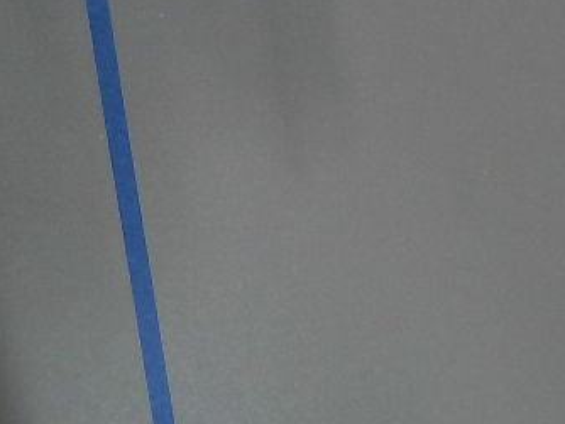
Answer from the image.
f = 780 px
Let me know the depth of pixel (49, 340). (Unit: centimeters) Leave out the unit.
35.9
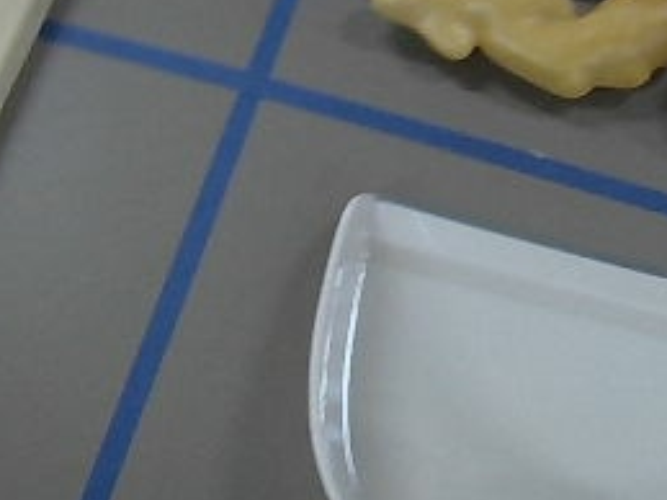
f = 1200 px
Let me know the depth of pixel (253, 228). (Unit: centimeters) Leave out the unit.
48.9
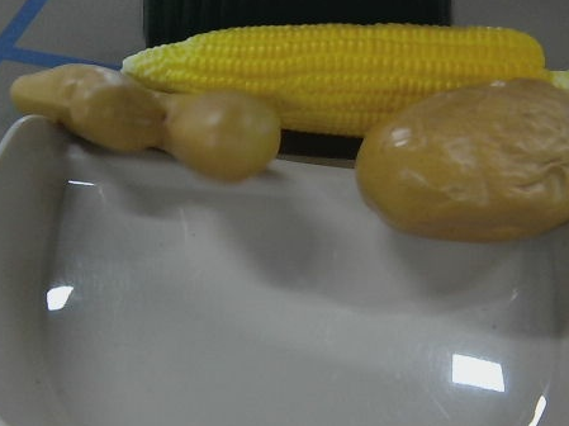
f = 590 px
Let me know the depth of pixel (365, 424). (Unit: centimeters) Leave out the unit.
19.6
